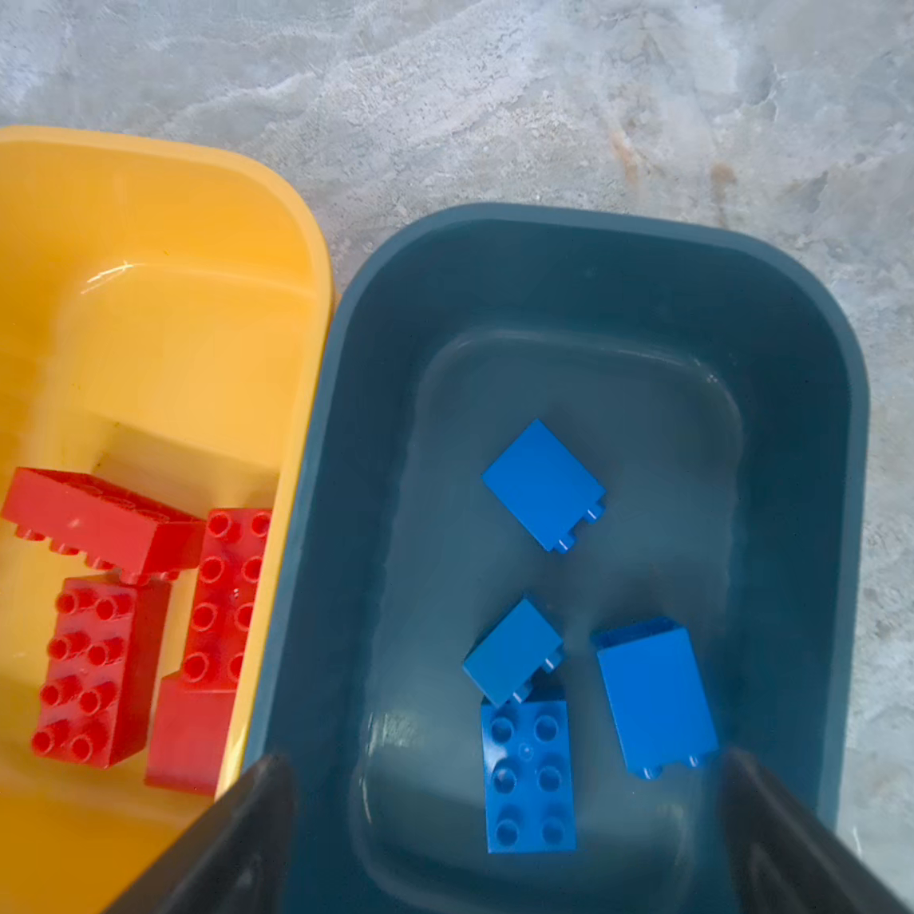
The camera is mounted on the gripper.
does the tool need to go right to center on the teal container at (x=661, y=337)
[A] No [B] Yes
[B]
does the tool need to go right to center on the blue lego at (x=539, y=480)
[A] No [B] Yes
[B]
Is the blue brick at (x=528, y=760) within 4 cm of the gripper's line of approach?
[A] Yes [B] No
[B]
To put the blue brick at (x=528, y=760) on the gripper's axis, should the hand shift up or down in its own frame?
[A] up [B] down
[B]
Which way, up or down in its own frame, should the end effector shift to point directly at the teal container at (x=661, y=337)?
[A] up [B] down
[A]
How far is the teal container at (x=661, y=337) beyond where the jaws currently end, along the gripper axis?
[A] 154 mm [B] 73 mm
[A]
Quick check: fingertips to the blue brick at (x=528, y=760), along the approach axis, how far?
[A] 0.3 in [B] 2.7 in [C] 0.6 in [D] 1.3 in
[B]
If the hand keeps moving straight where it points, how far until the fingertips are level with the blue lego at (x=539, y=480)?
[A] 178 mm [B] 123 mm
[B]
